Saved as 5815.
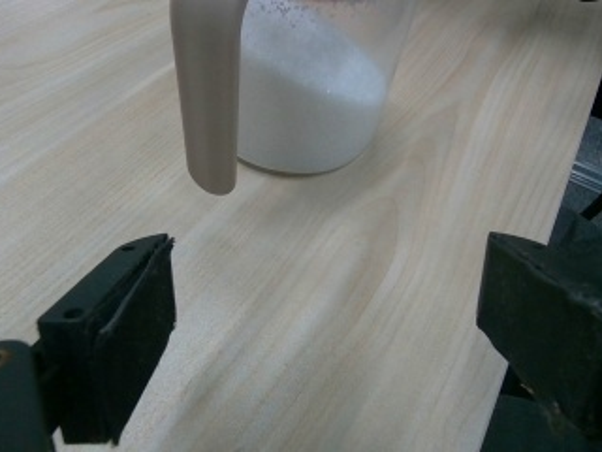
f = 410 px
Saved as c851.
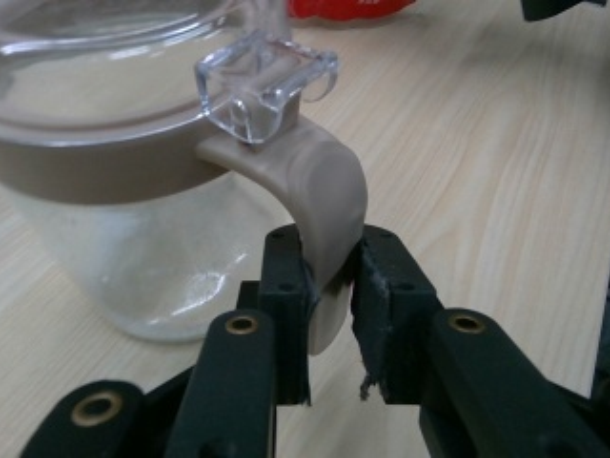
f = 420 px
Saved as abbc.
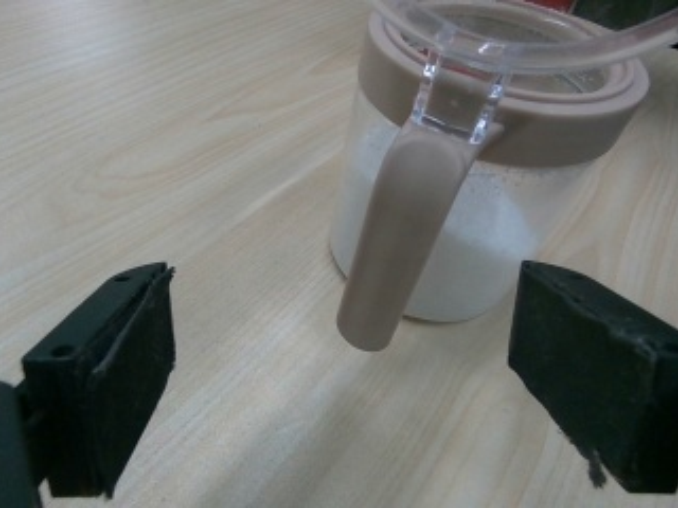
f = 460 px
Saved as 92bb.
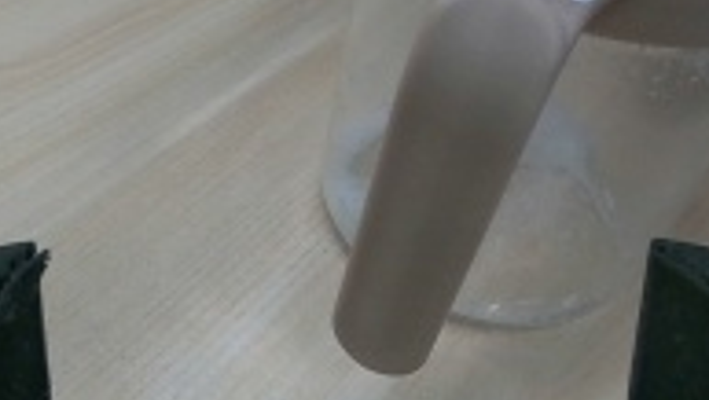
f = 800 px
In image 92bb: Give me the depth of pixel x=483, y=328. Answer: That's 17.7 centimeters.
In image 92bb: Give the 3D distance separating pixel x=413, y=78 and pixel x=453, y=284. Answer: It's about 3.4 centimeters.
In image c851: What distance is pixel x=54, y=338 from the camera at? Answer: It's roughly 14.3 centimeters from the lens.
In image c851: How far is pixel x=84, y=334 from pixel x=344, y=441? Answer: The distance is about 9.6 centimeters.
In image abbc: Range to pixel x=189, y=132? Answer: Depth: 24.1 centimeters.
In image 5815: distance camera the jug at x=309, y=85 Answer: Estimated at 13.6 centimeters.
